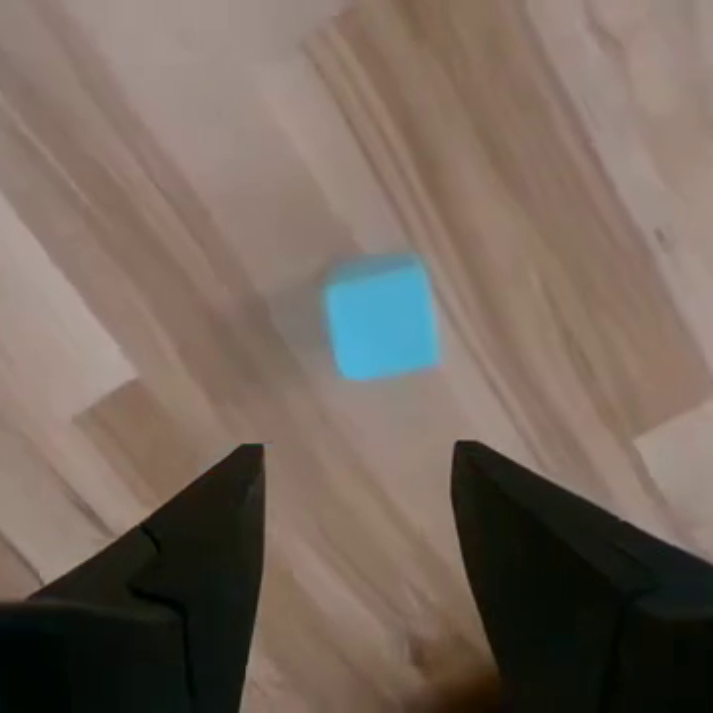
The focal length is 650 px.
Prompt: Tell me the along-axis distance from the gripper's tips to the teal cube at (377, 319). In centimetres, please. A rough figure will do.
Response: 8 cm

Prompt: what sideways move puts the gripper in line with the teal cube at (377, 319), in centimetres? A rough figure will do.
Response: right: 1 cm

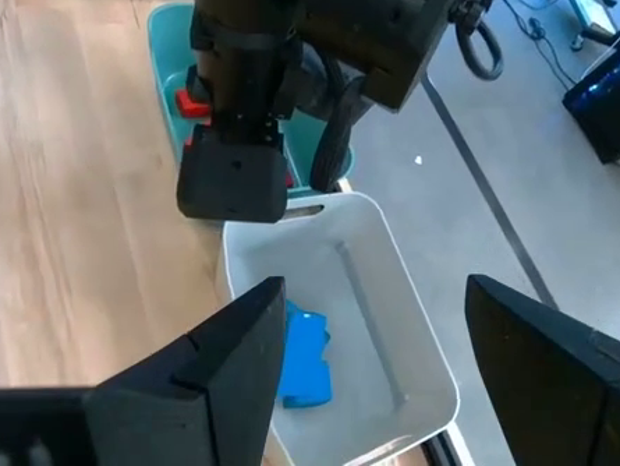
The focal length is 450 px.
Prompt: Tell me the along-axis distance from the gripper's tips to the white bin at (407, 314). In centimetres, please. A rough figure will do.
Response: 22 cm

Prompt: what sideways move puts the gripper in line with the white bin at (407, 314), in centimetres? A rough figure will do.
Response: right: 5 cm

